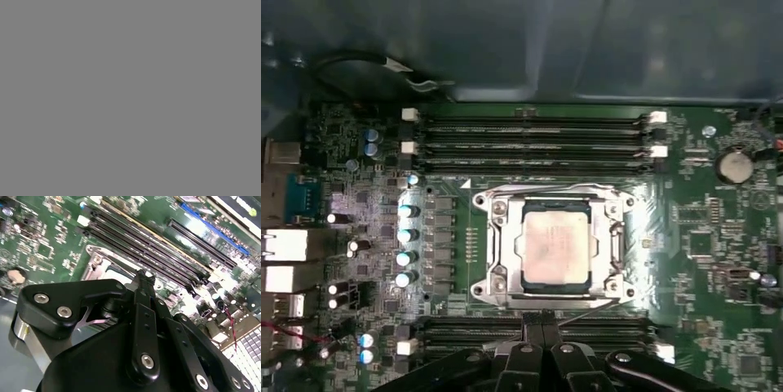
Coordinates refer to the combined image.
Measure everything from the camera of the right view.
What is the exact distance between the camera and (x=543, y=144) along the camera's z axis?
0.669 feet

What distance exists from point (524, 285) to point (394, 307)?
3.18 inches

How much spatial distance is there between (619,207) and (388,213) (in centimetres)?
14.4

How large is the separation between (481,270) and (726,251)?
0.154 meters

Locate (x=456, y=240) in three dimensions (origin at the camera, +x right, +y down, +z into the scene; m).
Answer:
(-0.040, 0.025, 0.201)

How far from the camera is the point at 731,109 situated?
8.20 inches

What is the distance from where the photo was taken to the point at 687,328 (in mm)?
199

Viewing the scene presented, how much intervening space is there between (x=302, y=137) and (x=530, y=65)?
0.482ft

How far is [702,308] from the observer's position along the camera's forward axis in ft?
0.656

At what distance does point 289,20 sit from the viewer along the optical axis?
0.419 ft

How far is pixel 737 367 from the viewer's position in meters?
0.198

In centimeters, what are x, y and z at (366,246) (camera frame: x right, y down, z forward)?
(-9.5, 2.9, 19.7)

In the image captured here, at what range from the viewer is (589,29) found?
131 mm

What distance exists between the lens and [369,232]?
0.201 meters
